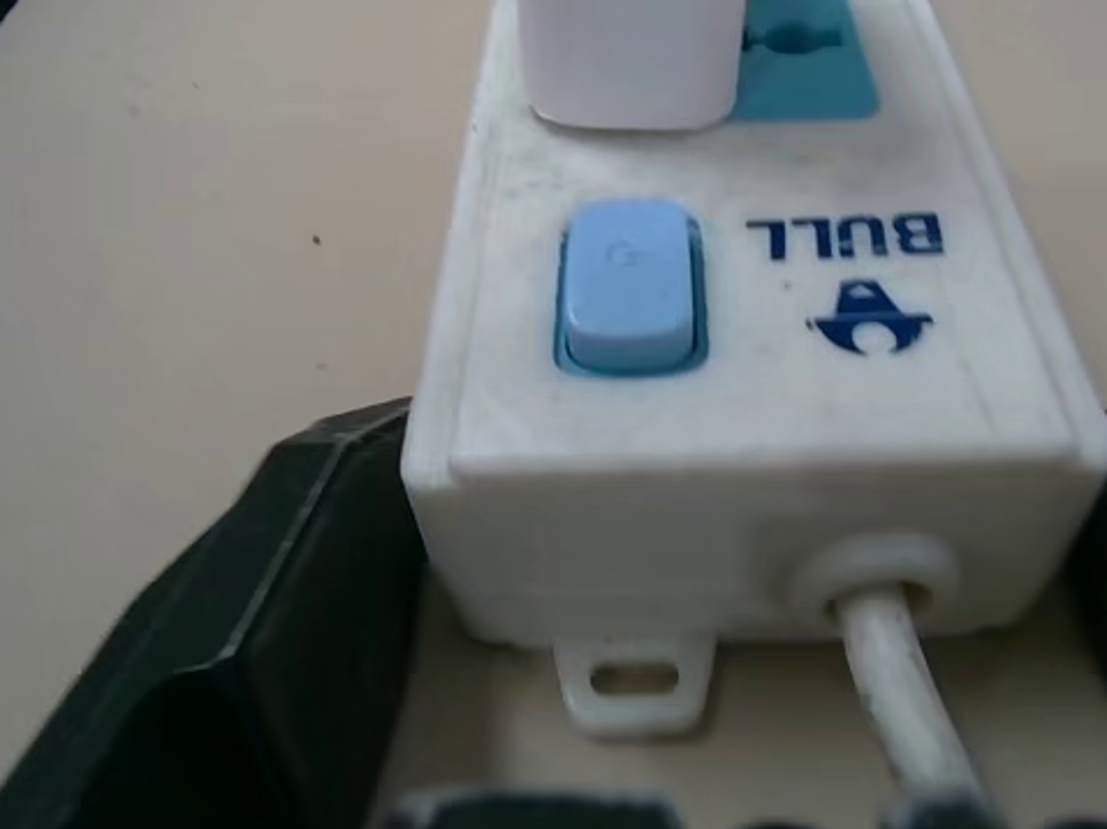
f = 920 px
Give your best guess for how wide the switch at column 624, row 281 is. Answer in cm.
1.2 centimeters.

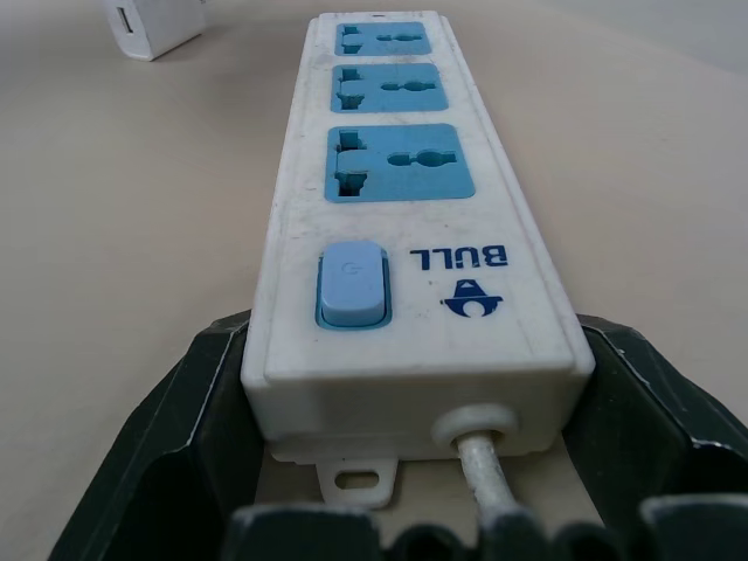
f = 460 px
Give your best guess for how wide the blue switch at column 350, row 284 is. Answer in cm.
1.0 centimeters.

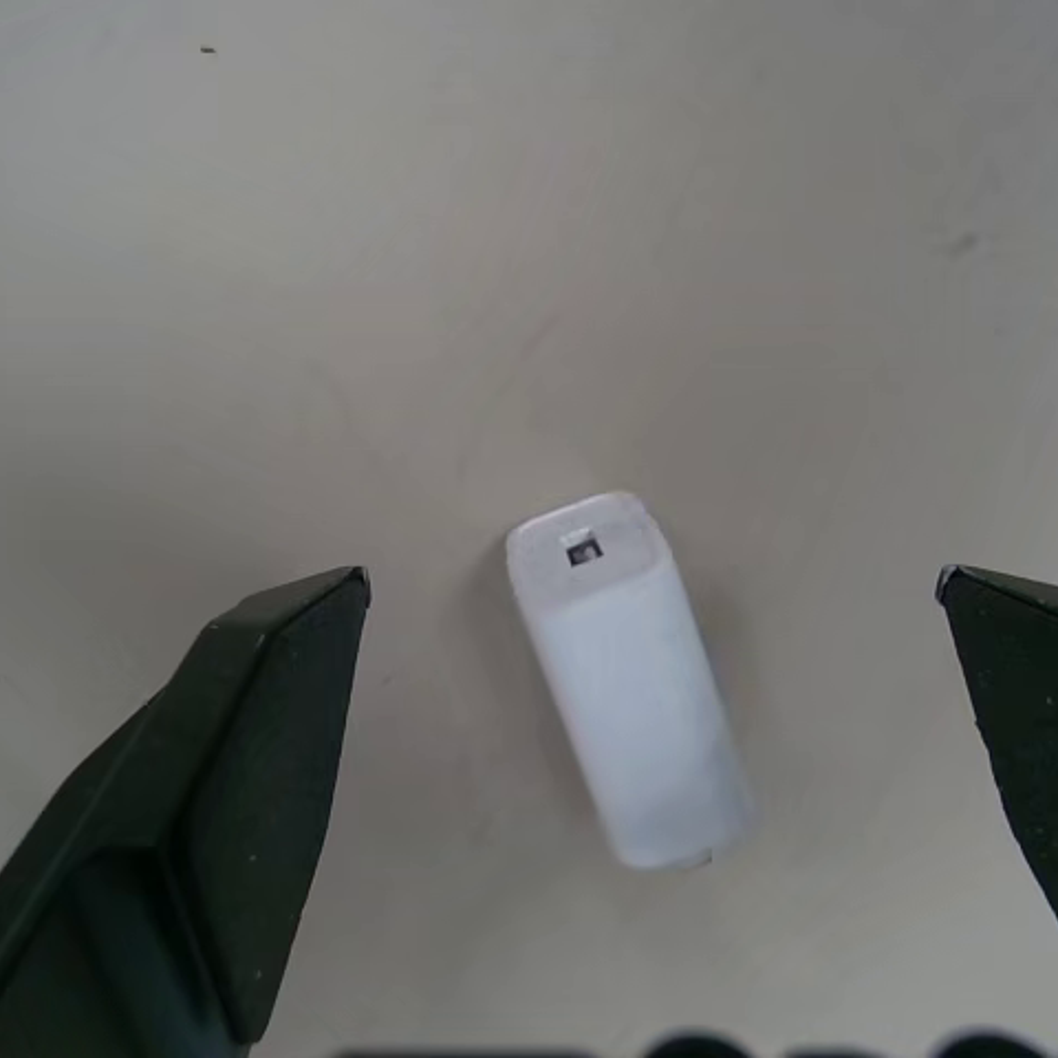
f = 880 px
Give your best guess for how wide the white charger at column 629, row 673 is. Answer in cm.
2.1 centimeters.

